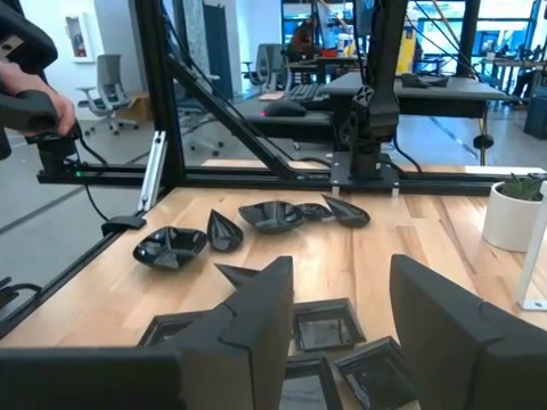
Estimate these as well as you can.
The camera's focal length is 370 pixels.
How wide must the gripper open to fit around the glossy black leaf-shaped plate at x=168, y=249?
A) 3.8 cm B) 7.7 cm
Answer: B) 7.7 cm
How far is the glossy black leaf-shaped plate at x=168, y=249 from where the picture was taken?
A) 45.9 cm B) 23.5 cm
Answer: A) 45.9 cm
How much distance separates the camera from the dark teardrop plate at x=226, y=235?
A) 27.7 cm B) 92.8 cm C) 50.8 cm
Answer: C) 50.8 cm
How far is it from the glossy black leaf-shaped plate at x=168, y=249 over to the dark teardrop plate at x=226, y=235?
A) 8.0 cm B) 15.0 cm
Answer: A) 8.0 cm
